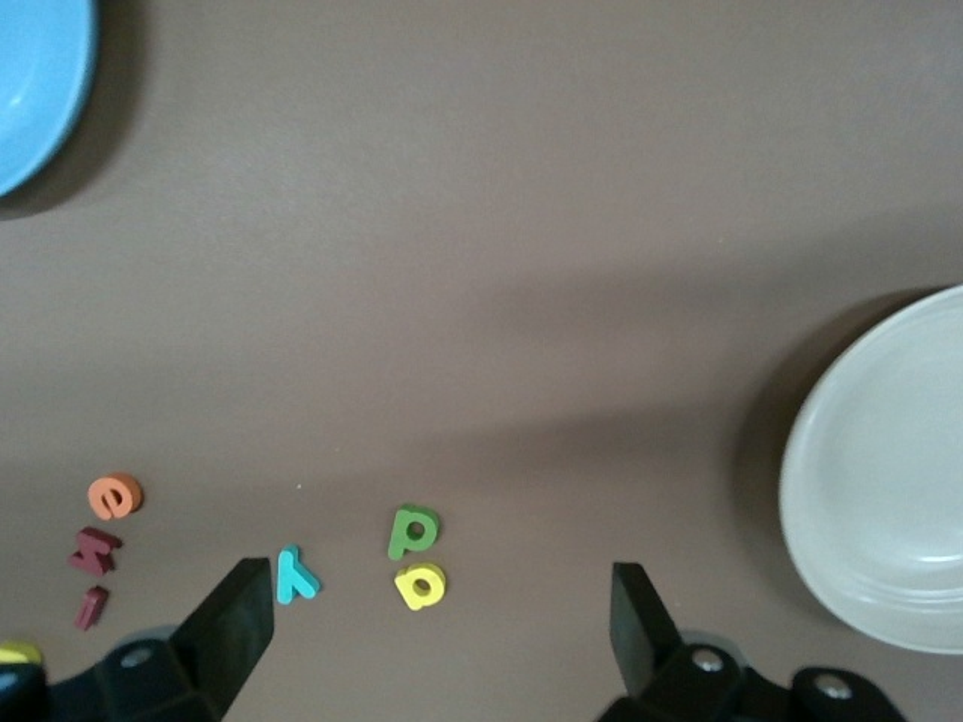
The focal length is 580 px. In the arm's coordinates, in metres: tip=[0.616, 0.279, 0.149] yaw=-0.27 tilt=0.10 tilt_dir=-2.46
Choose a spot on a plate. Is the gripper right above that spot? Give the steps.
Plate: at (870, 489)
Going straight down, the gripper lands at: (479, 418)
Offset right in the image ≈ 0.209 m
Offset up in the image ≈ -0.038 m
Image right, in the arm's axes = (cos(yaw), sin(yaw)) = (cos(-0.27), sin(-0.27)) = (0.964, -0.267)
Image up, in the arm's axes = (-sin(yaw), cos(yaw)) = (0.267, 0.964)
Move = offset right × image right + offset up × image up = 0.209 × (0.964, -0.267) + (-0.038) × (0.267, 0.964) = (0.191, -0.092) m
Goal = tip + move = (0.616, 0.279) + (0.191, -0.092) = (0.807, 0.187) m
Length of the move = √(0.191² + (-0.092)²) = 0.212 m
Lined up (within 0.02 m)? 0.212 ≥ 0.02, so no
